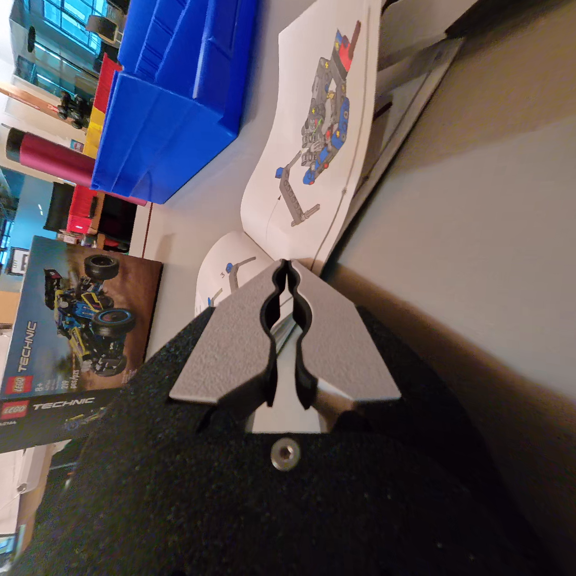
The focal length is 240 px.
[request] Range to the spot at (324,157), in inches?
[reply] roughly 5.3in
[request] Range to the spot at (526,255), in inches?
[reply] roughly 3.1in
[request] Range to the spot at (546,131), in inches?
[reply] roughly 3.2in
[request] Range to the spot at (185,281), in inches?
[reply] roughly 11.8in
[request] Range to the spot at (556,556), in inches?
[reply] roughly 2.6in
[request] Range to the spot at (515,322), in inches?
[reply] roughly 3.1in
